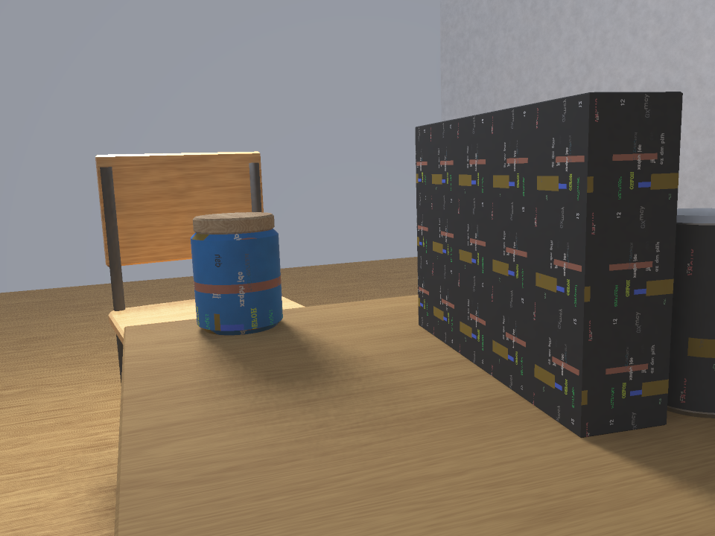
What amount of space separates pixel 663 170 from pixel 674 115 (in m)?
0.03

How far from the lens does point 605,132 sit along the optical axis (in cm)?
33.1

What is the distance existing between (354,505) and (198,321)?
1.187ft

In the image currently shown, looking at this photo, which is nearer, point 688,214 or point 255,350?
point 688,214

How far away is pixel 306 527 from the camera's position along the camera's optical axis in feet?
0.91

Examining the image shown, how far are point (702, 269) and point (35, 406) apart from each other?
2336 millimetres

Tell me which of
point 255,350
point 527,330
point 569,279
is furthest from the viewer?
point 255,350

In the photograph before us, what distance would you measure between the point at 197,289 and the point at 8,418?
189.2 cm

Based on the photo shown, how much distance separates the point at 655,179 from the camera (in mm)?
343

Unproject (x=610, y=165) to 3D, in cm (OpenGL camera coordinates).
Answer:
(13.5, 5.5, -33.5)

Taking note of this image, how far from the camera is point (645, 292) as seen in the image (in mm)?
352

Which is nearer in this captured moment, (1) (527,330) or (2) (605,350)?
(2) (605,350)

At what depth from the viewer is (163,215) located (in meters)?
1.62

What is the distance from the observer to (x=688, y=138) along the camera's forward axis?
370.2 cm

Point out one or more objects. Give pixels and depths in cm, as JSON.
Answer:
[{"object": "box", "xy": [556, 251], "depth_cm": 36.6}]

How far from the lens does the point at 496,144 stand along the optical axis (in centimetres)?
43.0

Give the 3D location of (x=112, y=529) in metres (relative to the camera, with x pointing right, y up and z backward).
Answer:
(-0.561, -0.599, -1.436)

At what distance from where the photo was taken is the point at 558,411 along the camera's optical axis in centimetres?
37.7
